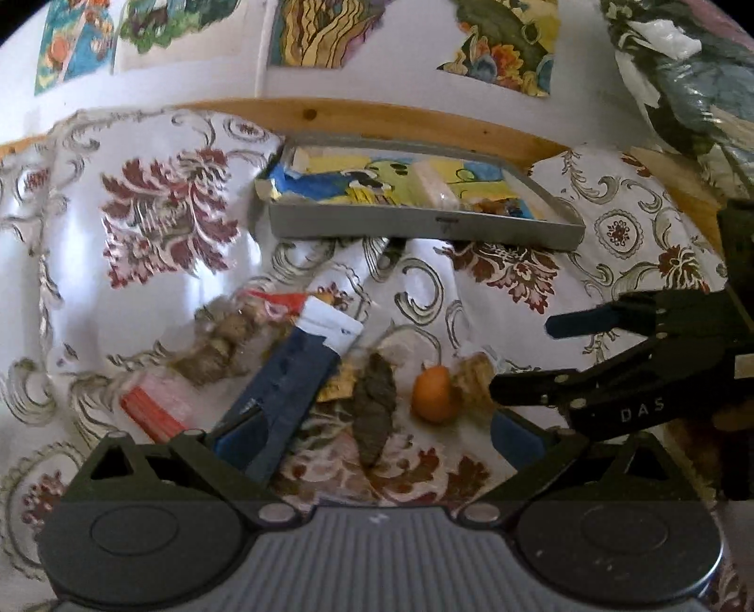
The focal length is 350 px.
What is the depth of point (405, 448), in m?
0.197
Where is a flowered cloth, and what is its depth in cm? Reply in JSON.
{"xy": [156, 226], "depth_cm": 24.6}
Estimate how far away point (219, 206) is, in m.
0.294
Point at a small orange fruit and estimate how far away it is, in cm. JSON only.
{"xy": [431, 393], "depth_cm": 21.6}
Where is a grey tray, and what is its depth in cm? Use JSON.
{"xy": [424, 226], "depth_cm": 32.0}
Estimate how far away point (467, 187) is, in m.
0.465
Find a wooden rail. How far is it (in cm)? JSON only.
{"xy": [377, 116], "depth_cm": 46.0}
